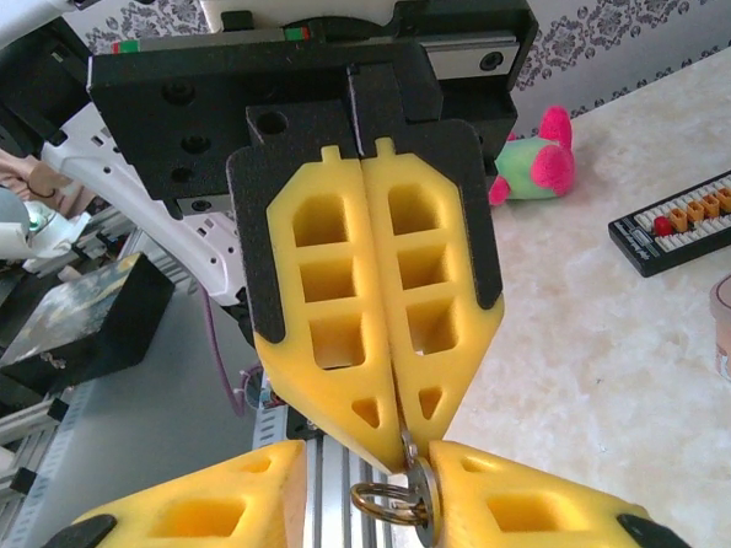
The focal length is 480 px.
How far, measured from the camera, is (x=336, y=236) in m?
0.101

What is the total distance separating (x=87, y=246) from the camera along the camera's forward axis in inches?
48.56

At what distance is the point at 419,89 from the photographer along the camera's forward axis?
10.2 centimetres

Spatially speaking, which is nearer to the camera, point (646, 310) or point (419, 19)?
point (419, 19)

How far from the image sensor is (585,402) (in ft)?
1.257

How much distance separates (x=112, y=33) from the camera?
0.598 meters

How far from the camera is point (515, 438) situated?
0.391m

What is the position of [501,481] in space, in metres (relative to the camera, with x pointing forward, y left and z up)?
(0.073, -0.021, -0.032)

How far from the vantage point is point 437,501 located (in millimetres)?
80

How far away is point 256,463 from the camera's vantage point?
80 mm

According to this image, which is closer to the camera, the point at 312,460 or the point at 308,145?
the point at 308,145

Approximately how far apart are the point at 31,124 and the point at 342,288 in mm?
370

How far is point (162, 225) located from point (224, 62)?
13.56 inches

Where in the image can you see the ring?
(388, 501)

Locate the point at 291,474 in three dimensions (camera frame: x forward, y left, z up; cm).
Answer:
(7.6, 1.2, -3.2)

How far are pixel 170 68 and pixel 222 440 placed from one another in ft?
1.700

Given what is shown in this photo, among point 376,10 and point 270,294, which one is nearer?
point 270,294

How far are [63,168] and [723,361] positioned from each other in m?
0.516
